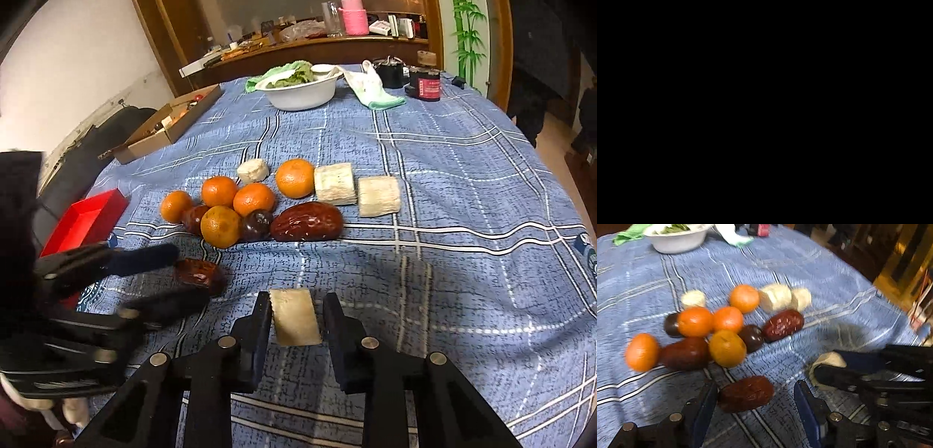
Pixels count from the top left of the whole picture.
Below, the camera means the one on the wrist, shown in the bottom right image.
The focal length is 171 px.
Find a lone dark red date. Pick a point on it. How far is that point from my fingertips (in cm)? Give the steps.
Where the fingertips would meet: pixel (756, 383), depth ≈ 13.1 cm
Lone dark red date: pixel (745, 397), depth ≈ 12.0 cm
Ahead = object depth - fingertip depth = 12.0 - 13.1 = -1.1 cm
Right of the fingertips ≈ -0.8 cm
Down from the fingertips ≈ 0.8 cm
Distance = sqrt(ahead^2 + right^2 + down^2) = sqrt((-1.1)^2 + (-0.8)^2 + 0.8^2) = 1.6 cm
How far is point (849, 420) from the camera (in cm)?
6.8
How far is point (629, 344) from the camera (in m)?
0.12
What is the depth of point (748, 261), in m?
0.30
